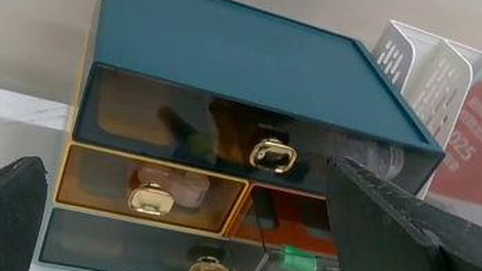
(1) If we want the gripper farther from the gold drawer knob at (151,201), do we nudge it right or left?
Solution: right
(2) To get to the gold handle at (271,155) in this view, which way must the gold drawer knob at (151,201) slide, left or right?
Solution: right
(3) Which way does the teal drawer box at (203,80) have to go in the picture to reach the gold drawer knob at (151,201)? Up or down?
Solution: down
